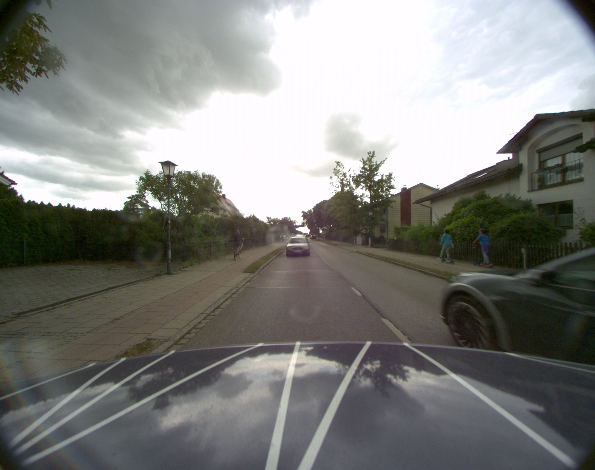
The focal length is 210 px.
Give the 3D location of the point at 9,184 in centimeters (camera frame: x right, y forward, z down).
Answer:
(-1560, 1129, -286)

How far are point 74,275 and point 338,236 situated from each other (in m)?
43.3

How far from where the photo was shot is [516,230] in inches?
309

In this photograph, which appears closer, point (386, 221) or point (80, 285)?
point (80, 285)

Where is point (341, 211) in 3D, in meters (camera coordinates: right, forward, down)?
(5.92, 28.87, -3.59)

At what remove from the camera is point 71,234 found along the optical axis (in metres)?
10.5

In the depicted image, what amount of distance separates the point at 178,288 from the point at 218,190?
175ft

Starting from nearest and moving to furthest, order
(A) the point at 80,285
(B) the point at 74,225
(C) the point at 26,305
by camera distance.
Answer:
(C) the point at 26,305
(A) the point at 80,285
(B) the point at 74,225

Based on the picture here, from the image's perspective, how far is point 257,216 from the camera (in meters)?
28.0

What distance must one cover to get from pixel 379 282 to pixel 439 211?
15824 millimetres

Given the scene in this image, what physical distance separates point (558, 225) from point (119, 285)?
18.3 metres

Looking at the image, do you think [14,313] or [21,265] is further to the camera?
[21,265]

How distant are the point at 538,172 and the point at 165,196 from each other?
695 inches

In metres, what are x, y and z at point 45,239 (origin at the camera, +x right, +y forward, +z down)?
(-11.40, 9.40, 0.09)

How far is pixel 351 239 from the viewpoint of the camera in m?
33.8

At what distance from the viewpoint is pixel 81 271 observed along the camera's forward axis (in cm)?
832

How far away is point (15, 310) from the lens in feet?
14.2

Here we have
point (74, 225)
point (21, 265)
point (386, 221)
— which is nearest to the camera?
point (21, 265)

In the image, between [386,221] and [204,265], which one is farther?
[386,221]

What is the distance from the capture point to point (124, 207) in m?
42.0

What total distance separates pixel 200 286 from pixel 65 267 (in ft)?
24.6

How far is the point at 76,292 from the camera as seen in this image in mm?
5758

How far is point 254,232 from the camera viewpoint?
24.3m
